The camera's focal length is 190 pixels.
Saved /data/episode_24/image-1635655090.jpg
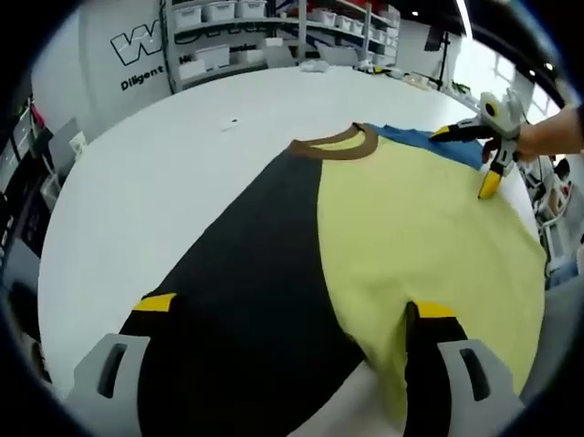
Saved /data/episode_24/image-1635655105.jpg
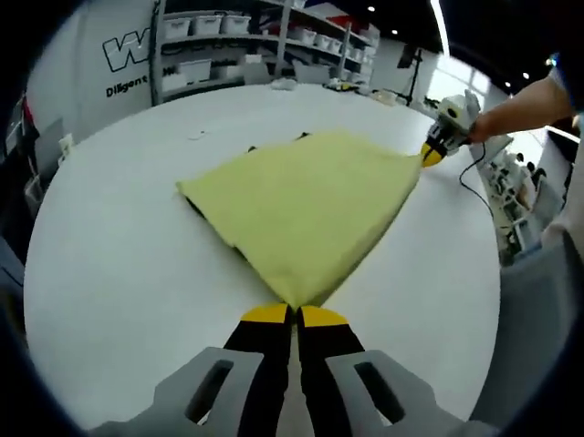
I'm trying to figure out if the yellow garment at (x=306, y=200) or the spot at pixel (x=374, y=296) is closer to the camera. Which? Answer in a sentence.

In the depth comparison of the yellow garment at (x=306, y=200) and the spot at pixel (x=374, y=296), the closer one is the spot at pixel (x=374, y=296).

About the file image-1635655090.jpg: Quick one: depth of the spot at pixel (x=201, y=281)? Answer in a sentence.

The depth at the spot at pixel (x=201, y=281) is 12.0 centimetres.

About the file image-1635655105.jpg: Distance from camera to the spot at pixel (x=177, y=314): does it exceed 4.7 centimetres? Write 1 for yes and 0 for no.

1

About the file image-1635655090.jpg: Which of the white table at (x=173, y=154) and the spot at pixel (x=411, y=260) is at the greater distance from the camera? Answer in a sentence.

Between the spot at pixel (x=411, y=260) and the white table at (x=173, y=154), the one that lies farther from the camera is the white table at (x=173, y=154).

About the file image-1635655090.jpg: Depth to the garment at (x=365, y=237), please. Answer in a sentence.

Looking through the camera, the garment at (x=365, y=237) is about 14.5 centimetres away.

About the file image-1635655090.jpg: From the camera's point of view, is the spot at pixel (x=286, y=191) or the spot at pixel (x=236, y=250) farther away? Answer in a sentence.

Between the spot at pixel (x=236, y=250) and the spot at pixel (x=286, y=191), the more distant from the lens is the spot at pixel (x=286, y=191).

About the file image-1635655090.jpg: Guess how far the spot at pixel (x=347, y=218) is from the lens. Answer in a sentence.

Relative to the camera, the spot at pixel (x=347, y=218) sits at a depth of 15.7 centimetres.

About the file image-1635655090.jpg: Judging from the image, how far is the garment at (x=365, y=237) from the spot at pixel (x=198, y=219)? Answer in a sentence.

The direct distance between the garment at (x=365, y=237) and the spot at pixel (x=198, y=219) works out to 14.2 centimetres.

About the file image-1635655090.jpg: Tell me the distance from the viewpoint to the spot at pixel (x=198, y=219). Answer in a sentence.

The depth of the spot at pixel (x=198, y=219) is 15.7 centimetres.

